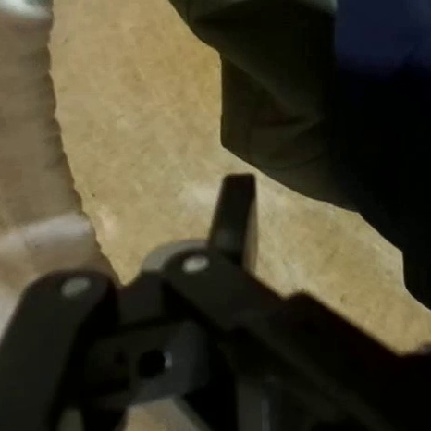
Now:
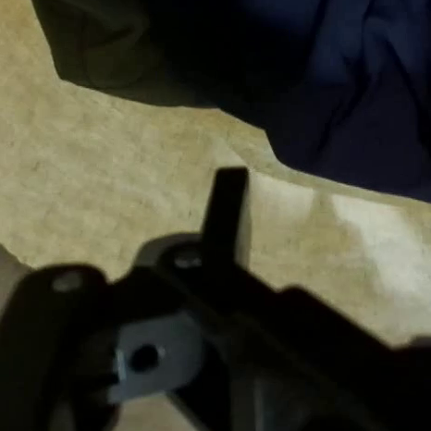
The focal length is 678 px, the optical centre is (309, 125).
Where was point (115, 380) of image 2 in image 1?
on the gripper
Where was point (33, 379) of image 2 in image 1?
on the gripper
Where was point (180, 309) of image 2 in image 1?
on the gripper
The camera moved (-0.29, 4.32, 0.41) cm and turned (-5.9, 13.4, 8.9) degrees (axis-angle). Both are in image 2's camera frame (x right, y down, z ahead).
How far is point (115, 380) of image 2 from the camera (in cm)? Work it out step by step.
Match in image 1: it moves with the camera, so can't triangulate
Depth: about 11.3 cm
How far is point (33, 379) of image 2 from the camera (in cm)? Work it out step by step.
Match in image 1: it moves with the camera, so can't triangulate
Depth: about 8.7 cm
